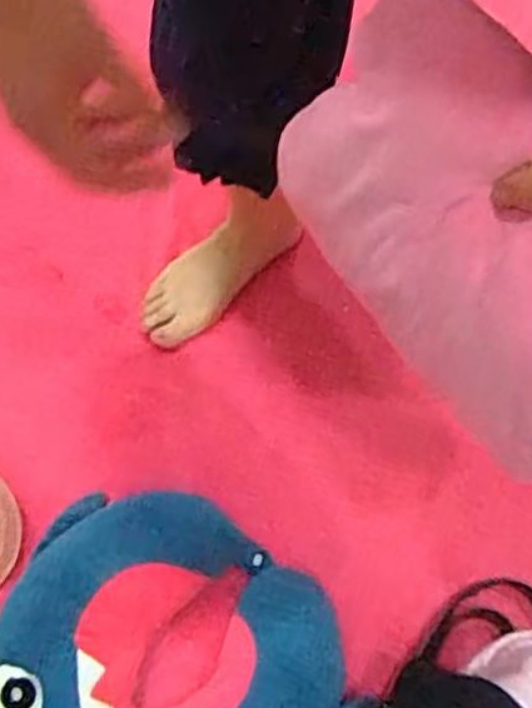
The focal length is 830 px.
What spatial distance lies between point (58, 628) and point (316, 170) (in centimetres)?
50.0

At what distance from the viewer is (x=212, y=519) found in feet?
2.83

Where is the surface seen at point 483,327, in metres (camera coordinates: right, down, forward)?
(0.113, -0.014, 0.428)

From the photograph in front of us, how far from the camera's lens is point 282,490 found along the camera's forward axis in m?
0.89

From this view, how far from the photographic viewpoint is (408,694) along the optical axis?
745 mm

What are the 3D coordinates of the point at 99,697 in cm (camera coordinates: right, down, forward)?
(-14.5, 30.0, 73.8)

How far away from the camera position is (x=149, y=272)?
99.5cm

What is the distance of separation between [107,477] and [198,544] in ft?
0.41

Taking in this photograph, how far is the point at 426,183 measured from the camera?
0.43 meters

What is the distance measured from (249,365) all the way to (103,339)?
17.2cm

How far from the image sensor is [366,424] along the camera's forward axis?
3.005ft

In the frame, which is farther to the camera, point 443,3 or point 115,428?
point 115,428

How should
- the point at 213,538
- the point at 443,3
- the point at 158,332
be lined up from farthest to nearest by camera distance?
the point at 158,332
the point at 213,538
the point at 443,3

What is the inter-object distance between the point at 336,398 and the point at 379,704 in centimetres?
32.3

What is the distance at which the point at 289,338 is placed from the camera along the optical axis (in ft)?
3.14

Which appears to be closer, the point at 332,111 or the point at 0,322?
the point at 332,111

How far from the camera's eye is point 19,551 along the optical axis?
2.766 feet

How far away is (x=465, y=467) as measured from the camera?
88.3cm

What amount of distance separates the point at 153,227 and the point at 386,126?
0.62 m

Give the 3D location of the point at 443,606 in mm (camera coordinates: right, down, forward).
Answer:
(177, 251, 826)

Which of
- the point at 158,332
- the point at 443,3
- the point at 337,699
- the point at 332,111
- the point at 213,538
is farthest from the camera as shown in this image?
the point at 158,332

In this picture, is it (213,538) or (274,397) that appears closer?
(213,538)

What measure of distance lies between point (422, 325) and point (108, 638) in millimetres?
458
